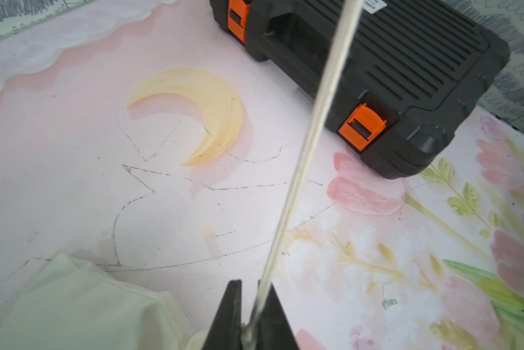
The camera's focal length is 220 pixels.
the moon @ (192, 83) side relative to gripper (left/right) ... Left.
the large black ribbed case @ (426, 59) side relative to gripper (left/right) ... Right.
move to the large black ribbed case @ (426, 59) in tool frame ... Right by 22 centimeters / up by 8 centimeters / forward by 23 centimeters.
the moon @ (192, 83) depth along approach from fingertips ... 27 centimeters.
